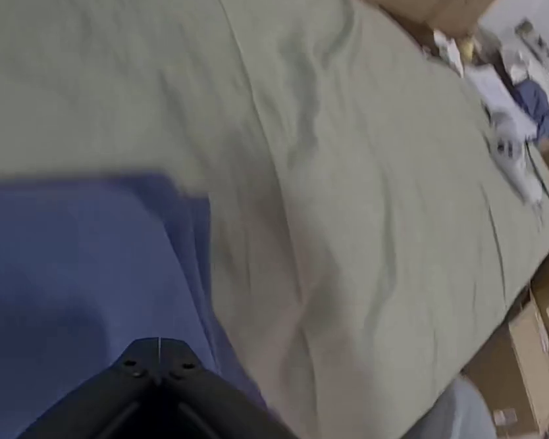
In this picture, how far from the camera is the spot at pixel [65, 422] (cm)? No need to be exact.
6
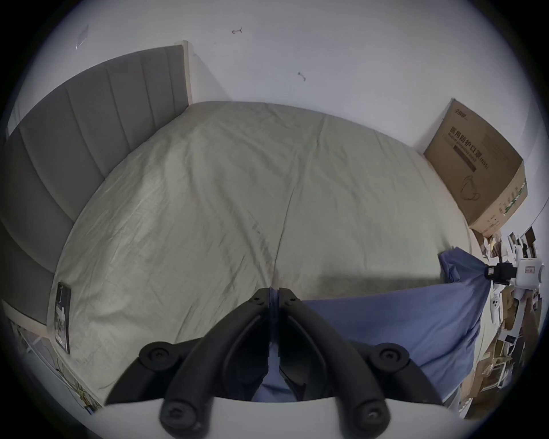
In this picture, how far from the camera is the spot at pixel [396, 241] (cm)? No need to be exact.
28
